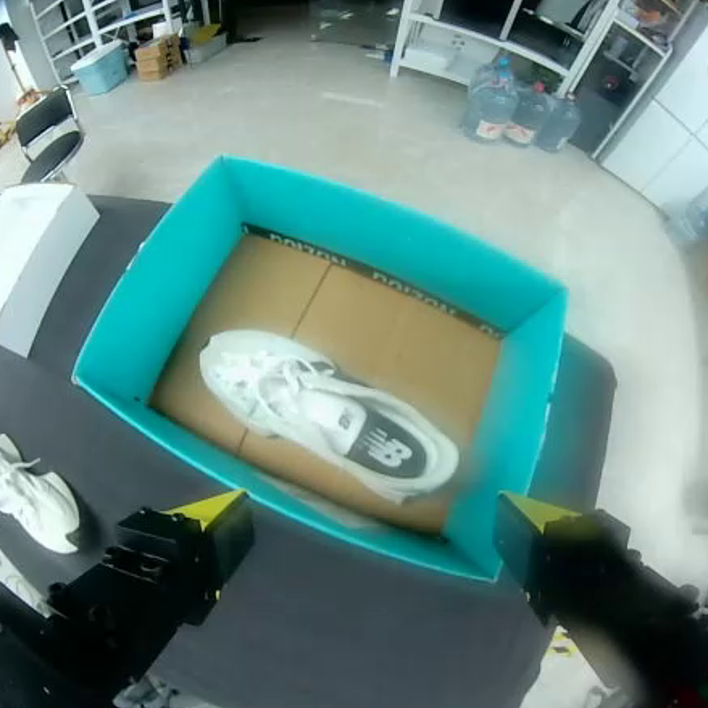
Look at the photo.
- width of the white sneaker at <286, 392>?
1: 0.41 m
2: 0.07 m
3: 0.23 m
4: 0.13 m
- 2
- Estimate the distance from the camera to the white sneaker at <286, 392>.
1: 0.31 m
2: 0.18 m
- 1
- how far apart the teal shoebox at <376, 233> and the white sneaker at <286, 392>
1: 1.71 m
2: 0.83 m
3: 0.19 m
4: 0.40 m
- 3
